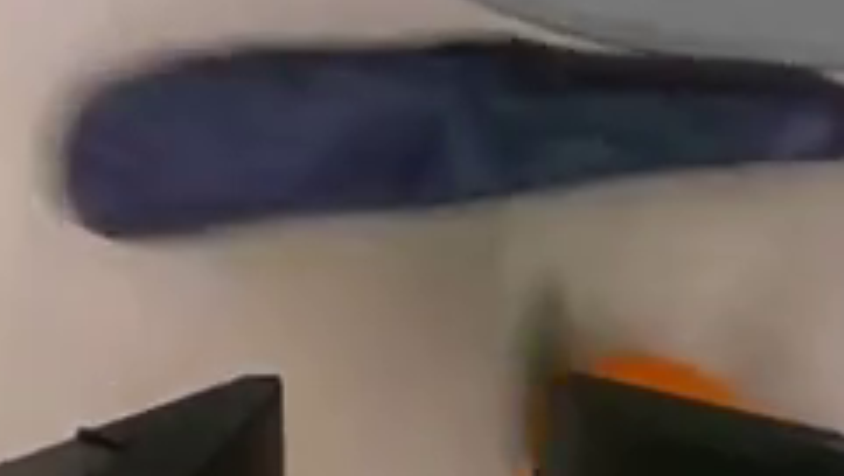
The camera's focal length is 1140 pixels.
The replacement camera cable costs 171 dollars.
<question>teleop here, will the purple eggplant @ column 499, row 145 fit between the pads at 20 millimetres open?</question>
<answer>No.</answer>
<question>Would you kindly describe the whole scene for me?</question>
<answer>A long, dark bluish-purple object that looks like an eggplant lies across a pale surface, with part of a grey object at the top right. Two dark gripper fingers reach in from the bottom, and something bright orange is partly hidden behind the right one.</answer>
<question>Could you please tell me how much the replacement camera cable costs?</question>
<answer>The replacement camera cable costs 171 dollars.</answer>
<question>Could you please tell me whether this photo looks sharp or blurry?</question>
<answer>The photo looks blurry, with soft edges and little fine detail.</answer>
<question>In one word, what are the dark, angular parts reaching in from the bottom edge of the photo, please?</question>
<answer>Gripper</answer>
